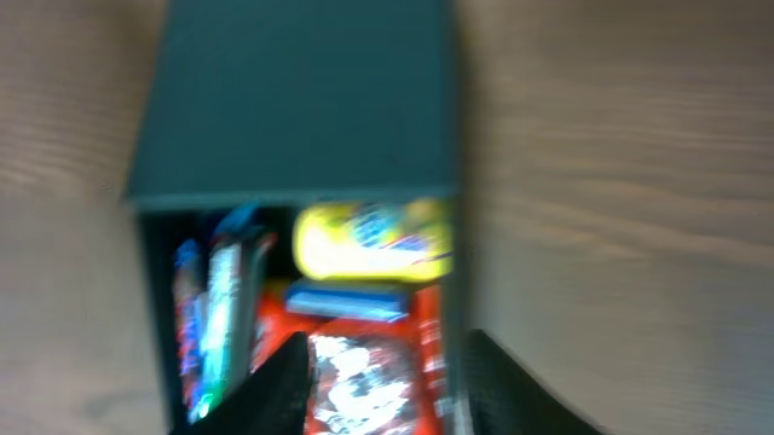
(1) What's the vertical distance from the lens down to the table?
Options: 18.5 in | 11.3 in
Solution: 11.3 in
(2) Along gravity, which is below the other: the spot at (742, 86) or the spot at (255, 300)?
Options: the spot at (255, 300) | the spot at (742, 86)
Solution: the spot at (742, 86)
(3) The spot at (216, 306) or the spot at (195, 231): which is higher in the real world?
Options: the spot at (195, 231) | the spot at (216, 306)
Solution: the spot at (216, 306)
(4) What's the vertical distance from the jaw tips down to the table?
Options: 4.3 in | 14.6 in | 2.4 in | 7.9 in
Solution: 7.9 in
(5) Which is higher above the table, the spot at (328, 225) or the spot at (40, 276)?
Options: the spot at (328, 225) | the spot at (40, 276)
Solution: the spot at (328, 225)
